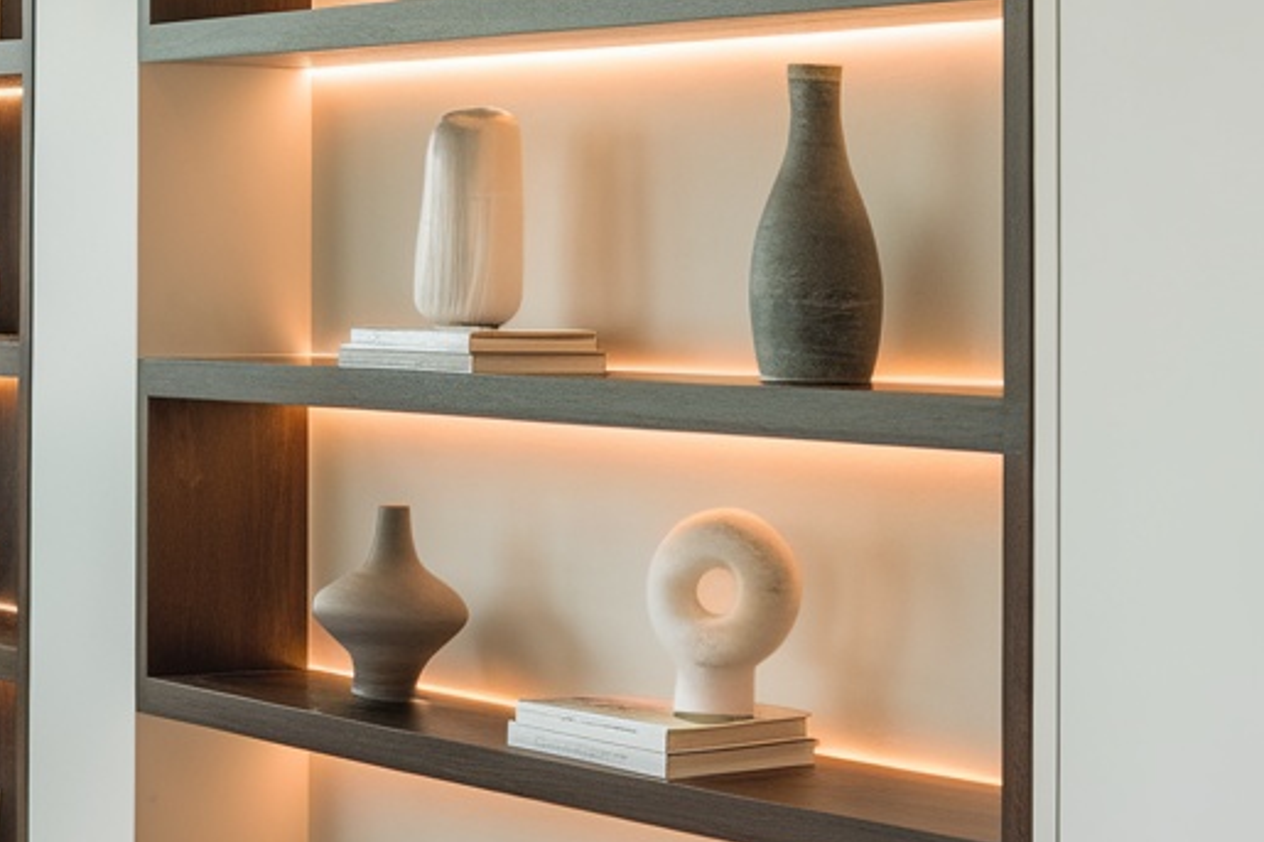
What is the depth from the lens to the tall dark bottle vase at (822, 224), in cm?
303.3
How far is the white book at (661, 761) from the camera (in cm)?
316.0
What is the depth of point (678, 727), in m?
3.184
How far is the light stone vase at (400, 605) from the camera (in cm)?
366.0
